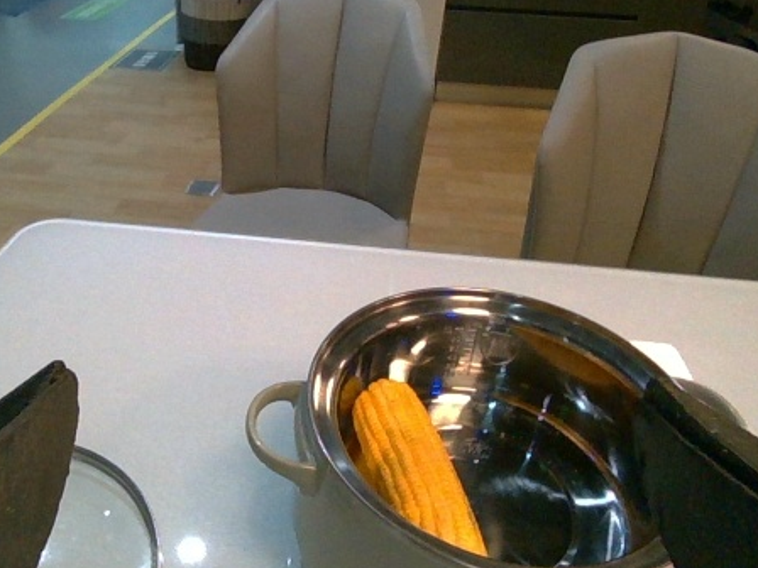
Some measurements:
forward distance from the gripper tips along the tool axis to the pot located at (532,391): 0.287 m
gripper-frame offset to the corn located at (406,467): right 0.059 m; down 0.239 m; forward 0.202 m
the pot located at (532,391) horizontal side vs hand: right
